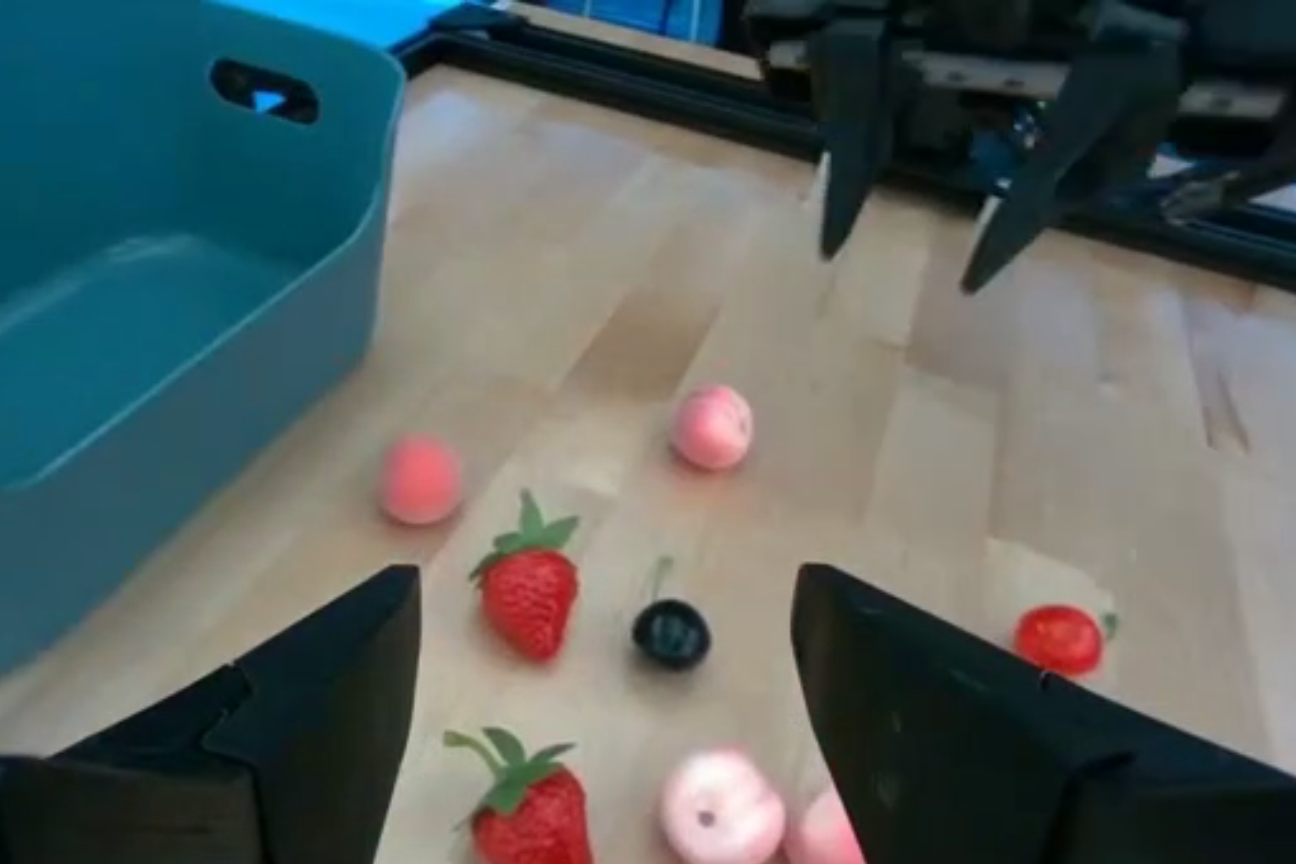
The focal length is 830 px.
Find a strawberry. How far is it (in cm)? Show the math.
Location: (529, 822)
Opposite edges: (468, 818), (582, 802)
Span in the image = √((582 - 468)² + (818 - 802)²) = 115 px
Real span ≈ 3.0 cm
Distance from the camera = focal length × real span / span in the image = 830 × 3.0 / 115 = 21.7 cm
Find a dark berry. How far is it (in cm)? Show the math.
Location: (669, 626)
Opposite edges: (646, 608), (700, 662)
Span in the image = √((700 - 646)² + (662 - 608)²) = 76 px
Real span ≈ 2.4 cm
Distance from the camera = focal length × real span / span in the image = 830 × 2.4 / 76 = 26.2 cm
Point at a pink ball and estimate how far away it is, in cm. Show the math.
Location: (715, 410)
Opposite edges: (711, 387), (711, 468)
Span in the image = 468 - 387 = 81 px
Real span ≈ 3.3 cm
Distance from the camera = focal length × real span / span in the image = 830 × 3.3 / 81 = 33.8 cm
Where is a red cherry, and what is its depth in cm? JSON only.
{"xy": [1060, 639], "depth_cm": 27.4}
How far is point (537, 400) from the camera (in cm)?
36.8
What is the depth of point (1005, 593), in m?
0.310
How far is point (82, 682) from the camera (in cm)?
25.5
